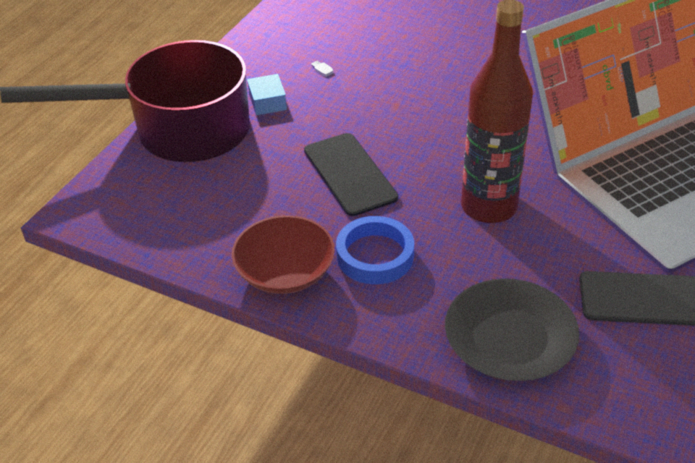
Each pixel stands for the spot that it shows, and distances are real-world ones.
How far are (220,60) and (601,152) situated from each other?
57.0 cm

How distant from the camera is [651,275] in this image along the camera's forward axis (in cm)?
117.5

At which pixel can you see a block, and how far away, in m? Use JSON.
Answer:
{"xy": [266, 94], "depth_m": 1.431}

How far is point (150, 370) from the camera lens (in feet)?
6.767

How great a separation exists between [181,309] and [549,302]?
1218 millimetres

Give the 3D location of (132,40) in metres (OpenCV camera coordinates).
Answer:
(-0.672, -0.597, 2.997)

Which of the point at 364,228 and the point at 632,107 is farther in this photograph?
the point at 632,107

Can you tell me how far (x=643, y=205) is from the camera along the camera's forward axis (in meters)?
1.260

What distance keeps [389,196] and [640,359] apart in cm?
39.1

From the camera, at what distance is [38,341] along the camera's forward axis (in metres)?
2.128

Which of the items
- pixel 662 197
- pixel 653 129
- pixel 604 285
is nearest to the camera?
pixel 604 285

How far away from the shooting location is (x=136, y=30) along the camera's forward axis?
9.971 feet

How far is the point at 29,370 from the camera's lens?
2070 mm

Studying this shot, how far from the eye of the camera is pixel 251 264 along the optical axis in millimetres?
1203

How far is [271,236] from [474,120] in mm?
295

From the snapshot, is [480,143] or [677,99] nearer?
[480,143]

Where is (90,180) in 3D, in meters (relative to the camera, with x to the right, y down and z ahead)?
(-0.359, -0.071, 1.342)

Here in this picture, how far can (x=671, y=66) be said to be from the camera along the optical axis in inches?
53.92
